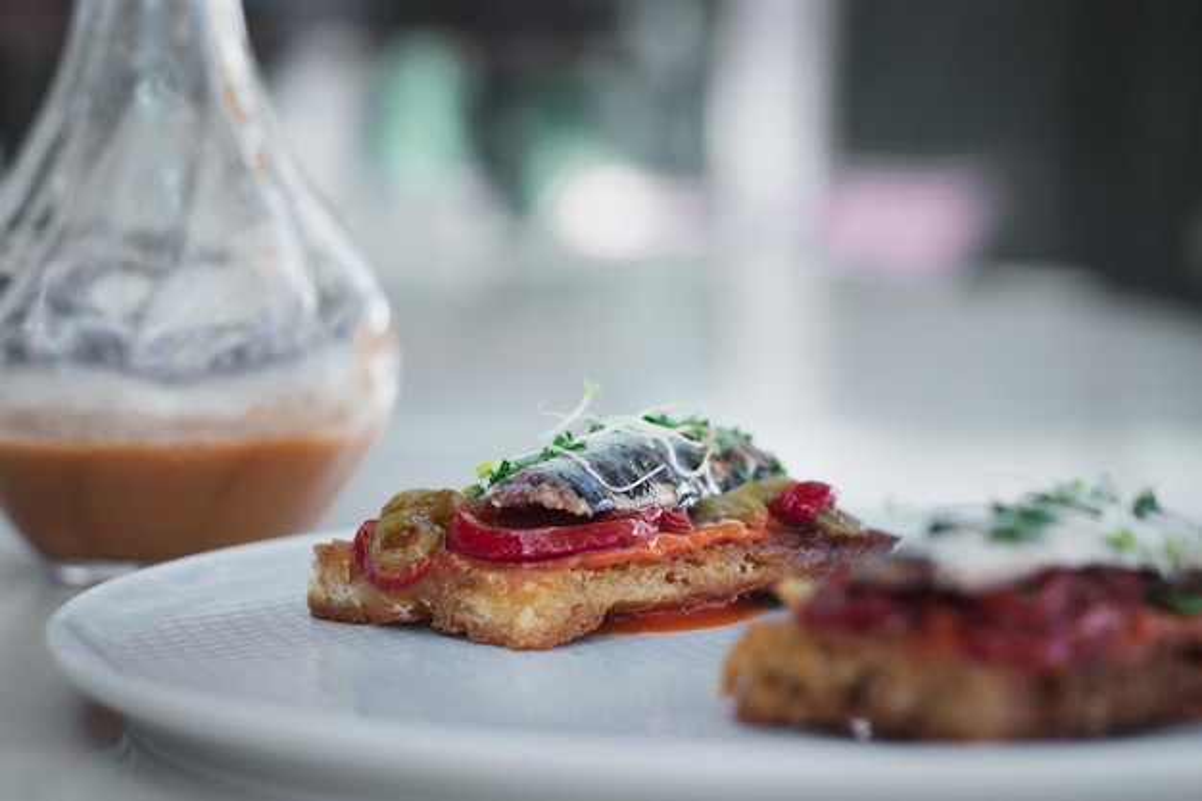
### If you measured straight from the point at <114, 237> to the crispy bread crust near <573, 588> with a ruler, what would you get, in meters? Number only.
0.143

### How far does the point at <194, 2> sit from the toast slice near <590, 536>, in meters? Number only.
0.162

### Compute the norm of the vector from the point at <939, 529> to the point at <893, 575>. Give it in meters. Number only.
0.015

